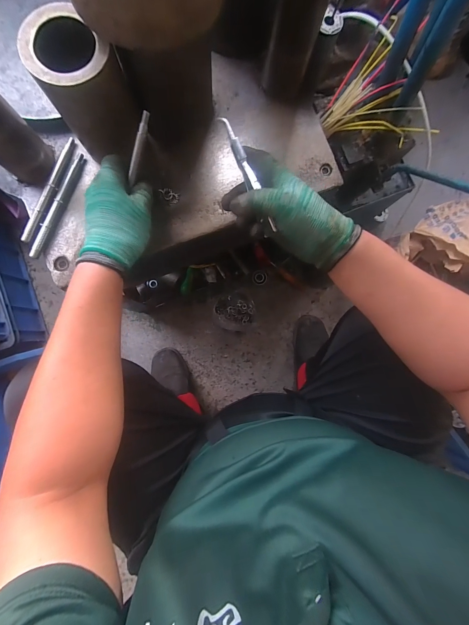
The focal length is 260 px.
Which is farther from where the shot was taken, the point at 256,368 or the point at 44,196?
the point at 256,368

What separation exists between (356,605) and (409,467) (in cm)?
13.3

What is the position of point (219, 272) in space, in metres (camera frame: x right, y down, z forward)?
(-0.047, -0.123, 0.815)

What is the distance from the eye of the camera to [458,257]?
64.4 cm

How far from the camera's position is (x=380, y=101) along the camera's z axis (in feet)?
1.516

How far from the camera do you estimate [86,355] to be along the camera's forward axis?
28.3 cm

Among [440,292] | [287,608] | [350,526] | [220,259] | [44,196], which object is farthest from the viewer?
[220,259]

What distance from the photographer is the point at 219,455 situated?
33.8 centimetres

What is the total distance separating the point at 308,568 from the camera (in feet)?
0.671

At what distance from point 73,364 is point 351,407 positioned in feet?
1.275

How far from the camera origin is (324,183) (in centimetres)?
41.0

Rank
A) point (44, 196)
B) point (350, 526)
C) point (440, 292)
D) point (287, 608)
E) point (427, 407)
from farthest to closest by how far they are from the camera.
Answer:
point (427, 407) → point (44, 196) → point (440, 292) → point (350, 526) → point (287, 608)

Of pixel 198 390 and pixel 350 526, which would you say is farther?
pixel 198 390

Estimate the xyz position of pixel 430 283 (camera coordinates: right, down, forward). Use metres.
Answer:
(0.209, -0.031, 0.282)

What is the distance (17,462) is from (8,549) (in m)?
0.067

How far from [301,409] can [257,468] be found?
0.140 metres

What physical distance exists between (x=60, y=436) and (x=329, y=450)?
0.279 metres

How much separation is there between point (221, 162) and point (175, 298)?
48.2 cm

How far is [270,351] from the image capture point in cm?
83.7

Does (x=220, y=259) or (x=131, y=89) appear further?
(x=220, y=259)

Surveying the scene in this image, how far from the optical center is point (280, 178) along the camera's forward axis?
28.5 centimetres

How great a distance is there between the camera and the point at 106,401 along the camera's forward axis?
0.296m

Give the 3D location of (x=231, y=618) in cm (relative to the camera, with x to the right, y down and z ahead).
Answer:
(-0.2, 20.8, 17.9)
